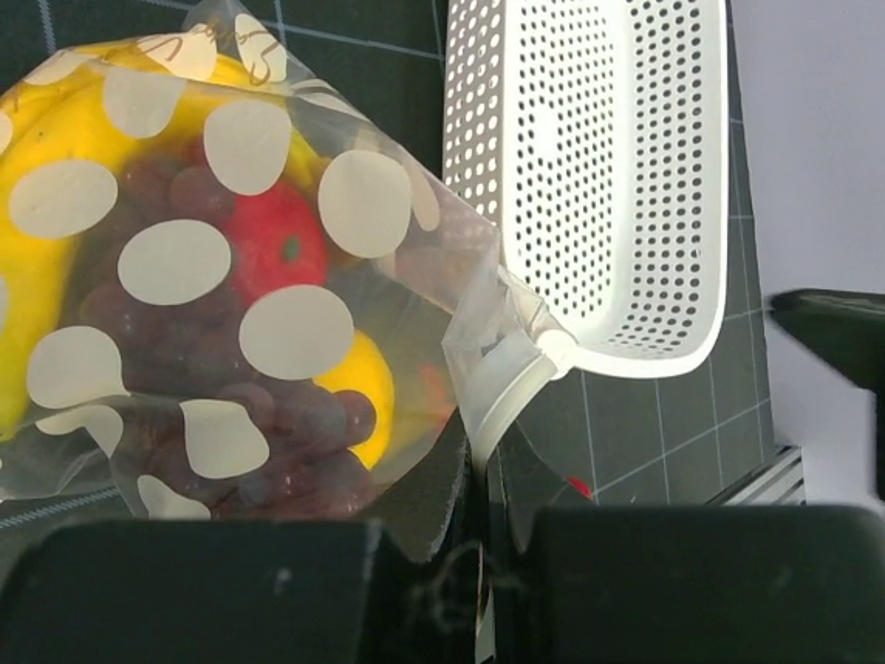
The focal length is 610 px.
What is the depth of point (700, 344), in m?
0.435
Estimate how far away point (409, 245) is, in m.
0.213
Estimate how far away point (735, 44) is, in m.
0.698
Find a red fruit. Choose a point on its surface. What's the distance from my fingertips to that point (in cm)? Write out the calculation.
Where the fingertips would meet: pixel (482, 417), depth ≈ 14.9 cm
Red fruit: pixel (276, 237), depth ≈ 21.3 cm
Forward = object depth - fingertip depth = 21.3 - 14.9 = 6.4 cm
Right of the fingertips ≈ -7.4 cm
Down from the fingertips ≈ -5.5 cm
Distance = sqrt(forward^2 + right^2 + down^2) = sqrt(6.4^2 + (-7.4)^2 + (-5.5)^2) = 11.2 cm
